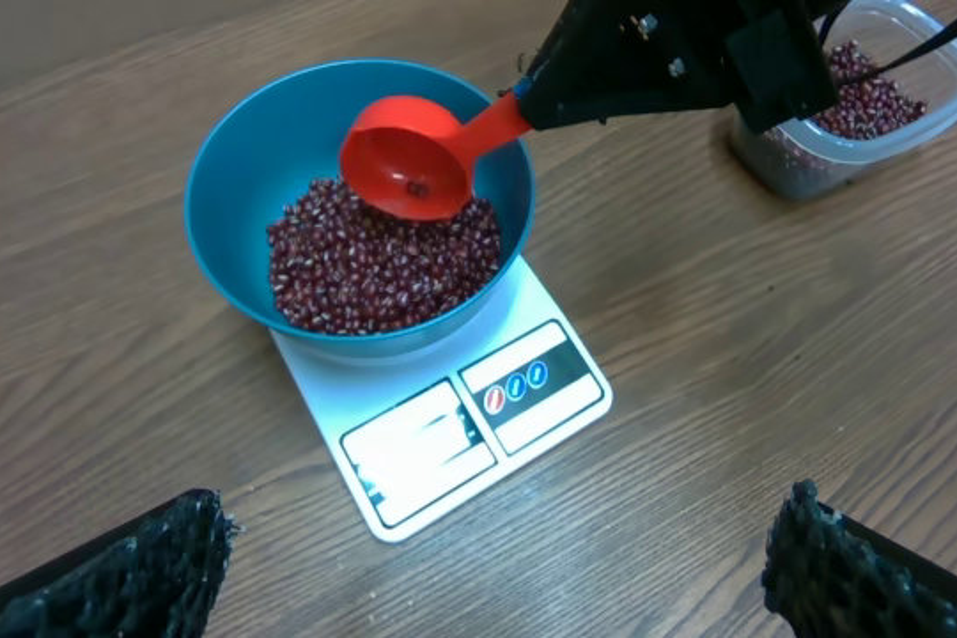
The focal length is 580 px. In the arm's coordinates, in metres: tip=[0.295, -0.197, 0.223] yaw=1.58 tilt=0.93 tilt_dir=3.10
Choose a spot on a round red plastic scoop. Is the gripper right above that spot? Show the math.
Round red plastic scoop: pixel (410, 151)
Going straight down, the gripper lands at: (476, 586)
Gap right in the picture ≈ -0.039 m
Gap up in the picture ≈ 0.177 m
Picture right, in the arm's axes = (cos(yaw), sin(yaw)) = (cos(1.58), sin(1.58)) = (-0.009, 1.000)
Picture up, in the arm's axes = (-sin(yaw), cos(yaw)) = (-1.000, -0.009)
Move = gap right * picture right + gap up * picture up = -0.039 * (-0.009, 1.000) + 0.177 * (-1.000, -0.009) = (-0.177, -0.041) m
Goal = tip + move = (0.295, -0.197) + (-0.177, -0.041) = (0.118, -0.238) m
Length of the move = sqrt((-0.177)^2 + (-0.041)^2) = 0.182 m
Lined up (within 0.02 m)? 0.182 >= 0.02, so no
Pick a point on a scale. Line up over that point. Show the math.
Scale: pixel (442, 415)
Going straight down, the gripper lands at: (476, 586)
Gap right in the picture ≈ -0.022 m
Gap up in the picture ≈ 0.084 m
Picture right, in the arm's axes = (cos(yaw), sin(yaw)) = (cos(1.58), sin(1.58)) = (-0.009, 1.000)
Picture up, in the arm's axes = (-sin(yaw), cos(yaw)) = (-1.000, -0.009)
Move = gap right * picture right + gap up * picture up = -0.022 * (-0.009, 1.000) + 0.084 * (-1.000, -0.009) = (-0.084, -0.023) m
Goal = tip + move = (0.295, -0.197) + (-0.084, -0.023) = (0.211, -0.220) m
Length of the move = sqrt((-0.084)^2 + (-0.023)^2) = 0.087 m
Lined up before moving (within 0.02 m)? 0.087 >= 0.02, so no
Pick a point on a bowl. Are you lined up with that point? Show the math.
Bowl: pixel (272, 144)
Going straight down, the gripper lands at: (476, 586)
Gap right in the picture ≈ -0.122 m
Gap up in the picture ≈ 0.217 m
Picture right, in the arm's axes = (cos(yaw), sin(yaw)) = (cos(1.58), sin(1.58)) = (-0.009, 1.000)
Picture up, in the arm's axes = (-sin(yaw), cos(yaw)) = (-1.000, -0.009)
Move = gap right * picture right + gap up * picture up = -0.122 * (-0.009, 1.000) + 0.217 * (-1.000, -0.009) = (-0.216, -0.124) m
Goal = tip + move = (0.295, -0.197) + (-0.216, -0.124) = (0.079, -0.321) m
Length of the move = sqrt((-0.216)^2 + (-0.124)^2) = 0.249 m
Lined up (within 0.02 m)? 0.249 >= 0.02, so no
